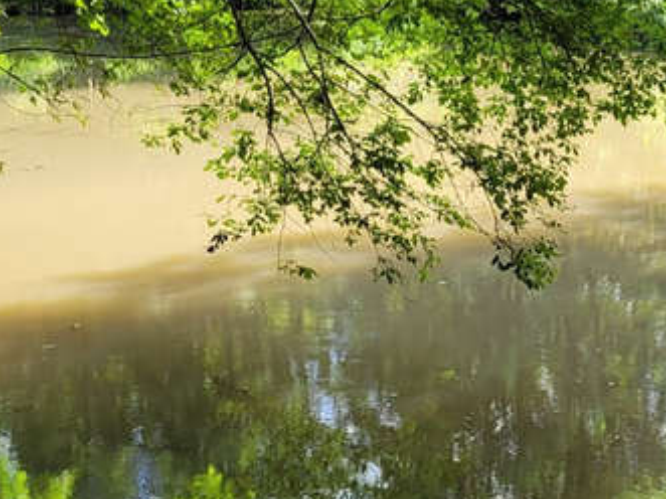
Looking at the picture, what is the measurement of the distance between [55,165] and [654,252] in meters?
5.95

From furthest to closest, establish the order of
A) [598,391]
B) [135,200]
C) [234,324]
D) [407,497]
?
[135,200]
[234,324]
[598,391]
[407,497]

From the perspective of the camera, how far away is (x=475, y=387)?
689cm

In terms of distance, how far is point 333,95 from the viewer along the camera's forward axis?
5.04 m

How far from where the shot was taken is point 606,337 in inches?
302

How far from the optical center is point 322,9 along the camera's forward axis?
501 cm

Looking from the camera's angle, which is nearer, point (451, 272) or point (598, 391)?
point (598, 391)

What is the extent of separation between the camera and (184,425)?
21.6 ft

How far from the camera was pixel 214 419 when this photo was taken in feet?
21.9

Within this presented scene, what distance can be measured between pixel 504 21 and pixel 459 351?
3.12 meters

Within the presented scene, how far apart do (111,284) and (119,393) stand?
2229 millimetres

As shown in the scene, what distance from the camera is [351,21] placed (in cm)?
477

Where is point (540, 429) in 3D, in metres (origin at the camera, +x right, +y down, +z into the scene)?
(0.89, 0.77, 6.29)

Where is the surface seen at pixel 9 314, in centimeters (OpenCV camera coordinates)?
(-184, 37, 852)

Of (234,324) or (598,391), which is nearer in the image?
(598,391)

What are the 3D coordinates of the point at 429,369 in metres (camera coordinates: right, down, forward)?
(0.48, 0.58, 7.20)

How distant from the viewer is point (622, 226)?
10465 millimetres

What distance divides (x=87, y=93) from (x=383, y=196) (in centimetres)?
1327

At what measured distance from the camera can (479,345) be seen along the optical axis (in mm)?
7564

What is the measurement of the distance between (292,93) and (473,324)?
3.31 meters

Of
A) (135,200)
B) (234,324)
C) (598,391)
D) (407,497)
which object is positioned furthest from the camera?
(135,200)

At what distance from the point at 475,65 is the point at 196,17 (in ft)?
3.21

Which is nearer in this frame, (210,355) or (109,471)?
(109,471)
